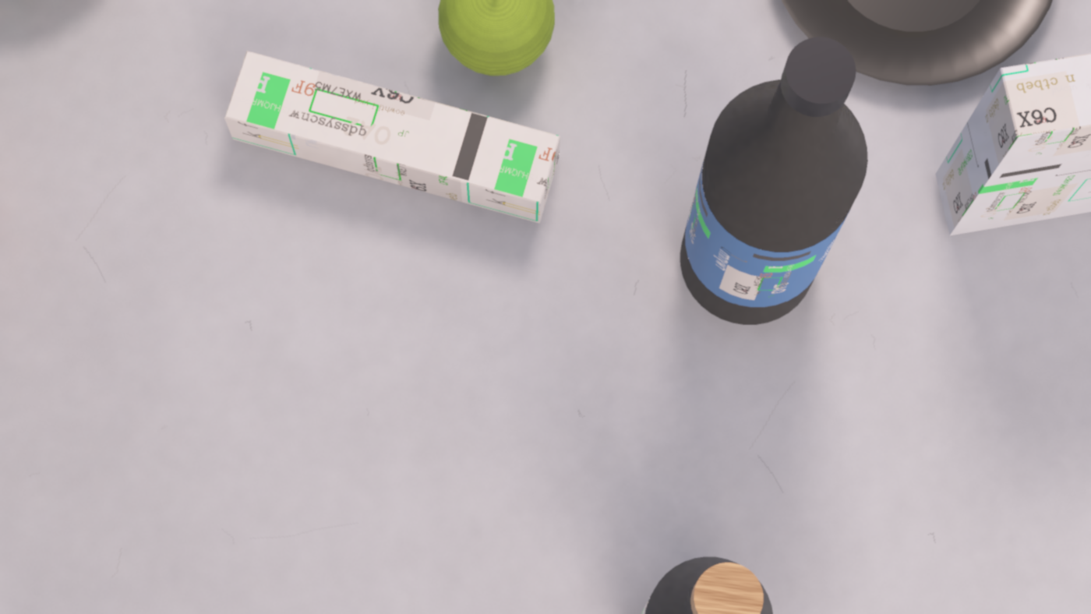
**Question:** How far back from the lens is the spot at pixel [693, 170]? A rough figure will do.
**Answer:** 123 cm

**Question:** From the camera, how far is the spot at pixel [1071, 52]? A rough figure will do.
**Answer:** 125 cm

**Question:** I'd like the distance from the camera to the box at [393, 136]. A rough figure will do.
**Answer:** 119 cm

**Question:** I'd like to know the distance between the box at [393, 136] and the bottle at [775, 188]. A rough figure will do.
**Answer:** 27 cm

**Question:** The spot at pixel [842, 24] is how far from the spot at pixel [506, 199]? A rough figure will do.
**Answer:** 22 cm

